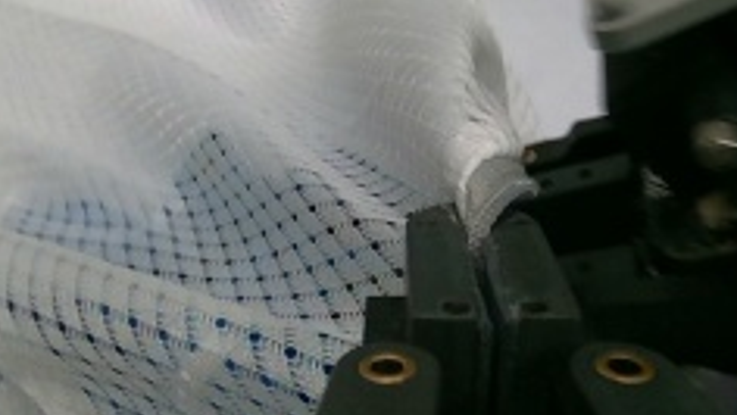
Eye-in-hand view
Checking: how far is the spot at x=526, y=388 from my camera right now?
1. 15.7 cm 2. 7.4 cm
2
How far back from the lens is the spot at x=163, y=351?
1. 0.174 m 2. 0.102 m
1
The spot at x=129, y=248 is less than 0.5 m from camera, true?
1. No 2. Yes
2
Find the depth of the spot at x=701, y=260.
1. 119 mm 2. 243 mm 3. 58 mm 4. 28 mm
1
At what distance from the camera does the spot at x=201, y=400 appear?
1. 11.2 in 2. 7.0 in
2
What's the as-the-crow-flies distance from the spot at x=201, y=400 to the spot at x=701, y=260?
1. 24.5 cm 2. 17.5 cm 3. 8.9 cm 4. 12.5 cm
4
